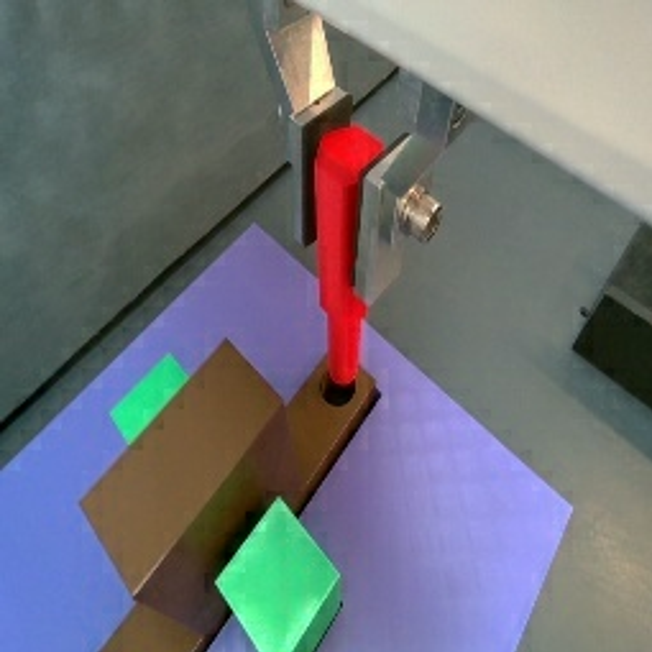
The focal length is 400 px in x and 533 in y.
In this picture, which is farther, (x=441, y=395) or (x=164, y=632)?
(x=441, y=395)

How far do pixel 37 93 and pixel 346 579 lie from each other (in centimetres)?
31.8

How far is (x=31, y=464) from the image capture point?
20.8 centimetres

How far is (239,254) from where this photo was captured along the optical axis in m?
0.272

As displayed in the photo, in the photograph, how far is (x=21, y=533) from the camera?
193 mm

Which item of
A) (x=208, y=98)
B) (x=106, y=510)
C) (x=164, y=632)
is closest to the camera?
(x=106, y=510)

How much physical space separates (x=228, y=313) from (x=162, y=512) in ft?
0.466

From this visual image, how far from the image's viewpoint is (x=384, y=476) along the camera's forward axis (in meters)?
0.201

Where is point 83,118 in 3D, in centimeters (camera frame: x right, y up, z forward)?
(-18.3, 11.7, 29.7)

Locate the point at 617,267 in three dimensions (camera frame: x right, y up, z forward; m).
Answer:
(0.224, 0.034, 0.308)

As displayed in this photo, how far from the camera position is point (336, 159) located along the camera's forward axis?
12.1 centimetres

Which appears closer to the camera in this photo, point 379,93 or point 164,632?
point 164,632

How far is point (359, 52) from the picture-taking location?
428mm

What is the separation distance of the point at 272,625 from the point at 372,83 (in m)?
0.421

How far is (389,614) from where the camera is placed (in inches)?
6.84

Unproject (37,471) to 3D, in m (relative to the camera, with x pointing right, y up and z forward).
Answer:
(-0.153, -0.058, 0.206)

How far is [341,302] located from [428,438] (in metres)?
0.090

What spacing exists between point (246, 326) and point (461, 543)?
0.148 meters

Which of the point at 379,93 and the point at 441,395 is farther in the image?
the point at 379,93

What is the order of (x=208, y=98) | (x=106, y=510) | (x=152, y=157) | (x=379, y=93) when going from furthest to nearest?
(x=379, y=93) → (x=208, y=98) → (x=152, y=157) → (x=106, y=510)

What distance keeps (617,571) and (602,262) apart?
0.187 meters

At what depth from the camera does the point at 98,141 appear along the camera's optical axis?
0.303 m

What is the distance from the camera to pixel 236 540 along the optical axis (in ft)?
0.483
